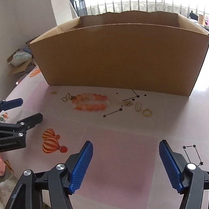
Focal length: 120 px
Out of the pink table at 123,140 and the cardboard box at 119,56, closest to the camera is the pink table.
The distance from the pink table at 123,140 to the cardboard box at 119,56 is 11.1 cm.
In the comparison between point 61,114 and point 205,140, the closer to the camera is point 205,140.
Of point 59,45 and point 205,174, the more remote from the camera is point 59,45.
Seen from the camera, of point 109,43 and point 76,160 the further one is point 109,43.
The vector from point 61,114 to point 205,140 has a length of 21.1 cm.
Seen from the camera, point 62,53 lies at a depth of 18.1 cm.
